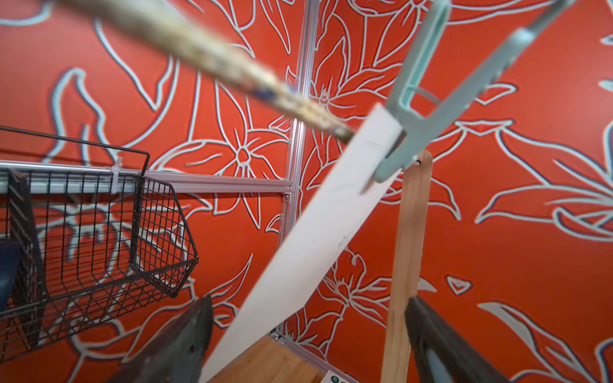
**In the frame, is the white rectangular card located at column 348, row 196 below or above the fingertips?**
above

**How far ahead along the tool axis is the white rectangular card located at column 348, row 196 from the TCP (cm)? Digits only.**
1.2

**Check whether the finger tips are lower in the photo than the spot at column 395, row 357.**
no

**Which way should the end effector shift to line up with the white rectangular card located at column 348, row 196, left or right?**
right

